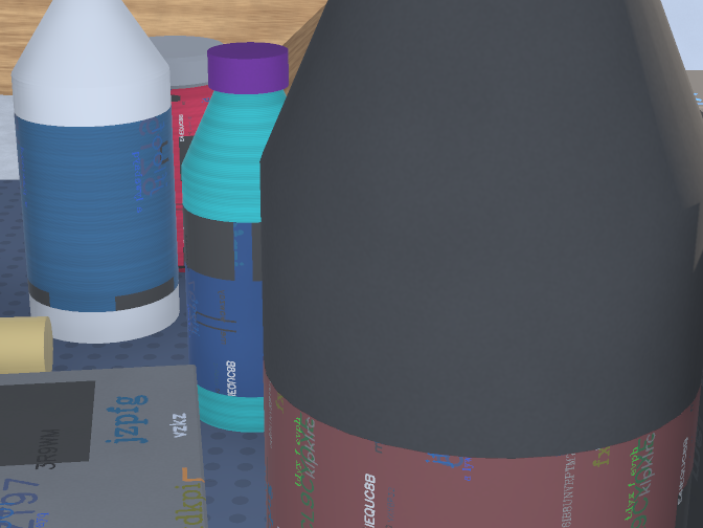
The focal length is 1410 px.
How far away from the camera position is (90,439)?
0.367 metres

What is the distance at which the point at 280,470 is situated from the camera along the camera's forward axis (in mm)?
239

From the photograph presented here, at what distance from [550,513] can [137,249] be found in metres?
0.419

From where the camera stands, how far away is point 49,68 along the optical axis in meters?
0.587

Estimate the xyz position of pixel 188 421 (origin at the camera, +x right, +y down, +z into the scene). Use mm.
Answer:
(-44, 42, 378)

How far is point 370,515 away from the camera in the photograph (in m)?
0.223

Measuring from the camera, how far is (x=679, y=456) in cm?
23.2

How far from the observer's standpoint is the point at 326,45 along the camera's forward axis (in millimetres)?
219

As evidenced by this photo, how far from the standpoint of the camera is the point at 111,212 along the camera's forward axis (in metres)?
0.604

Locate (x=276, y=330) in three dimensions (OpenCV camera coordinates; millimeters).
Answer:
(-12, 11, 231)

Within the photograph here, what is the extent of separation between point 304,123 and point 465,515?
6.6 cm

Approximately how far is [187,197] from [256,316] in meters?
0.052

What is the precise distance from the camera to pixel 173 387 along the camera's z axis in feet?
1.304

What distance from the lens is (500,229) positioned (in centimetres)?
20.1

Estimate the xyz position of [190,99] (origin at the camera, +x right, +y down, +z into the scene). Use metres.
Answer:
(-0.077, -0.079, 0.673)
